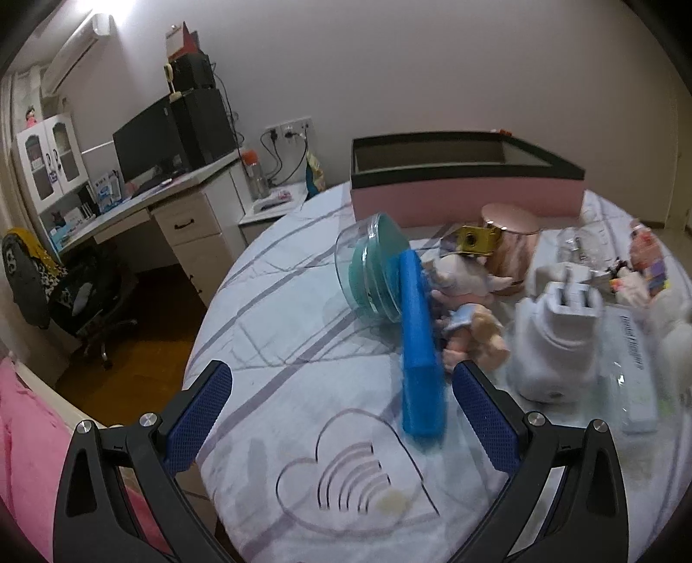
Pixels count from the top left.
**Question:** How far away from the viewer does the striped white cloth at (277, 338) sit? No need to be exact. Say it as you would aloud.
**Answer:** sixteen centimetres

**Question:** What depth does the camera see point (394, 311) at? No need to be exact. Say it as you would aloud.
**Answer:** fourteen centimetres

**Question:** the depth at the teal lid at (372, 273)? No need to be exact. Say it as you would aloud.
**Answer:** fourteen centimetres

**Question:** Estimate depth: the blue bar at (418, 342). No need to be exact. Say it as you would aloud.
**Answer:** eleven centimetres

**Question:** Would you say the rose-gold tin at (513, 242) is behind the desk at (141, 205), depth-wise, from the camera's view?
**Answer:** no

**Question:** How far is the white plug at (558, 329) from me, looking through this camera? No need to be exact. Say it as you would aloud.
**Answer:** eight centimetres

**Question:** Check: point (315, 87) nearer than 44 centimetres to camera?
**Answer:** no

**Question:** Which is at a greater distance from the camera, point (265, 178) or point (129, 290)?
**Answer:** point (129, 290)

